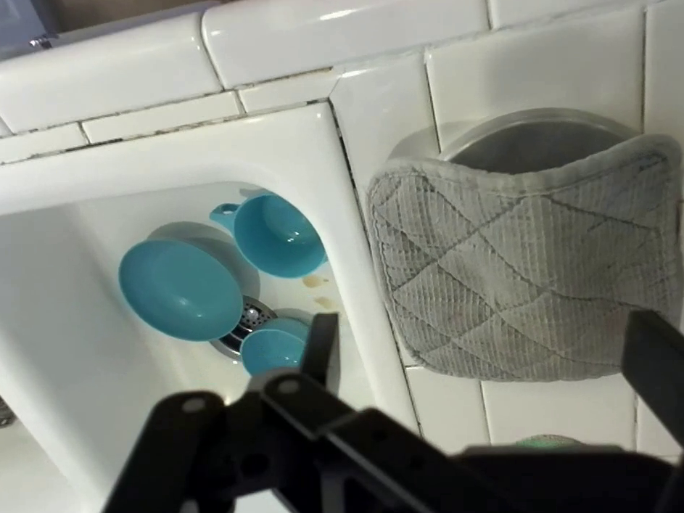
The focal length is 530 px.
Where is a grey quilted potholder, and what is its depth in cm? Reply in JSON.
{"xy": [522, 258], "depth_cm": 26.1}
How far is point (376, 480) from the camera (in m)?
0.083
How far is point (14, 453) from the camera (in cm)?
83.9
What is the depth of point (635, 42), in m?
0.266
